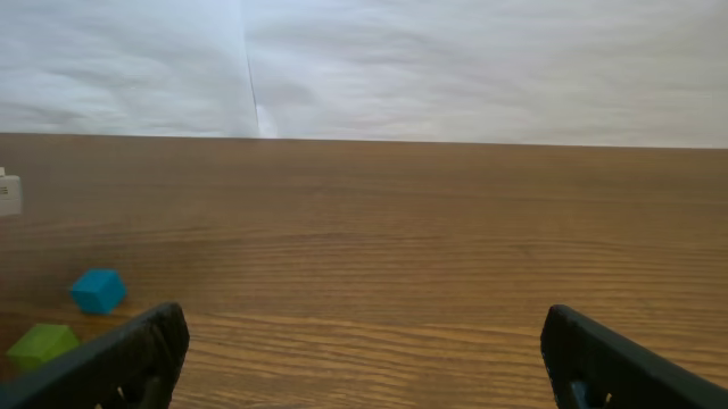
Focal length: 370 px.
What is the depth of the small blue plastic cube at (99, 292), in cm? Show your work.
Real size ≈ 3.9 cm
Edge pixels: (84, 274), (113, 307)
Size in pixels = √((113 − 84)² + (307 − 274)²) = 44 px
Depth = focal length × real size / size in pixels = 370 × 3.9 / 44 = 32.8 cm
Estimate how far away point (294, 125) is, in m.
0.634
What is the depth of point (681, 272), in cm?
36.5
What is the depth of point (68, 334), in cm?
27.5
